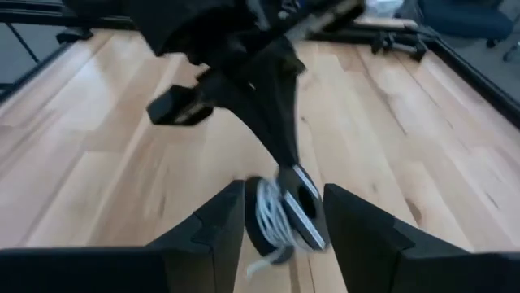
**Question:** The gripper tips — how far from the reel @ x=279, y=216 in meters?
**Answer:** 0.062m.

